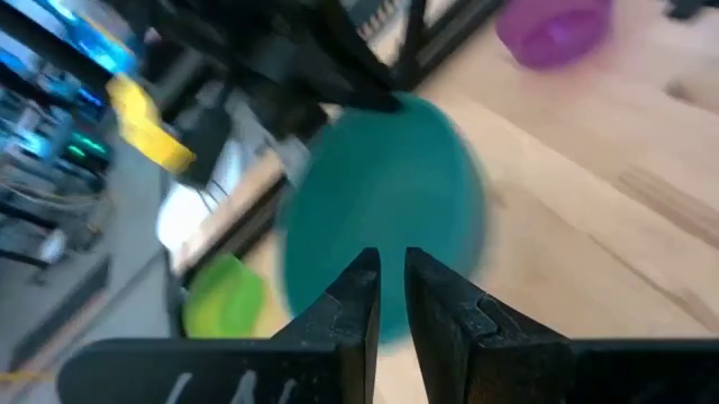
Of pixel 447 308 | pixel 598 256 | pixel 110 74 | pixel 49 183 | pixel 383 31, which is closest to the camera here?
pixel 447 308

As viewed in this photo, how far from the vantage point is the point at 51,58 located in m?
0.69

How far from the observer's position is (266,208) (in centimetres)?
57.7

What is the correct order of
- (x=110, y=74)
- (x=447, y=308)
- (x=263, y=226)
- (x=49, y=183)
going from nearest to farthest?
(x=447, y=308), (x=263, y=226), (x=110, y=74), (x=49, y=183)

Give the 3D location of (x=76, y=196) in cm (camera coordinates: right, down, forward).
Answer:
(-310.4, -9.1, 391.0)

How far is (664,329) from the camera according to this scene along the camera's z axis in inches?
9.79

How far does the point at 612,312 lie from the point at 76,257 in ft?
14.48

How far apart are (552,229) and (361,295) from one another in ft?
0.99

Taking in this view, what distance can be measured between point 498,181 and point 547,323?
14.7 centimetres

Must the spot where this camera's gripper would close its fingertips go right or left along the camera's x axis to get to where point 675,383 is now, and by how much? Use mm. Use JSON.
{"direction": "right", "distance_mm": 21}

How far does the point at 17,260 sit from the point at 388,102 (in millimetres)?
5160

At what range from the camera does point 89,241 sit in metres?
3.49

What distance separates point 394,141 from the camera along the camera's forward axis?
233mm

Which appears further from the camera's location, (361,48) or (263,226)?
(263,226)

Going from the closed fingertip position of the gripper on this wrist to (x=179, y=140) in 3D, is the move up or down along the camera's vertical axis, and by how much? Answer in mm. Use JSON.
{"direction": "up", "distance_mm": 48}

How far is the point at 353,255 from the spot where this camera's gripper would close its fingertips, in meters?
0.14

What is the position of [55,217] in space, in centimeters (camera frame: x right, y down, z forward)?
(-328.2, 12.7, 384.5)

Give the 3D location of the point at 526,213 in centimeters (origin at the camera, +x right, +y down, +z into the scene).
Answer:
(15.5, 0.8, 34.3)

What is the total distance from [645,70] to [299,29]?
338 mm

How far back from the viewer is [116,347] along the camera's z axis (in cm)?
3.4

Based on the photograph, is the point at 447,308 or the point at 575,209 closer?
the point at 447,308

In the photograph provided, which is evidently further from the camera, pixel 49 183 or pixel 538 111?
pixel 49 183

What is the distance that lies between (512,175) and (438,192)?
0.19 m

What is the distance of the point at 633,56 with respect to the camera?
353 mm

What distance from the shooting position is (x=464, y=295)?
7.4 cm

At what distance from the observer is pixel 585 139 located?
0.34 meters

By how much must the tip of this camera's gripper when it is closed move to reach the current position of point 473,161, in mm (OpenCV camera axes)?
(45, -41, 70)
